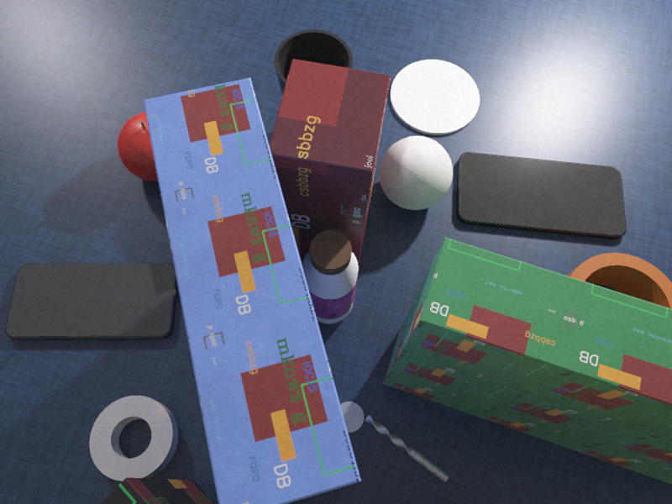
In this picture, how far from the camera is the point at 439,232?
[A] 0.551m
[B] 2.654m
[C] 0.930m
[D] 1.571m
[A]
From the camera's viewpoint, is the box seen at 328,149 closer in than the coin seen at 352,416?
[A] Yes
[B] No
[A]
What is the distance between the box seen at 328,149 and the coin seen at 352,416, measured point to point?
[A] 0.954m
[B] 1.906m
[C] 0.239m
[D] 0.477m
[C]
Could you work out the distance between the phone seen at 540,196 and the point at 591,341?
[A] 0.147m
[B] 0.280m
[B]
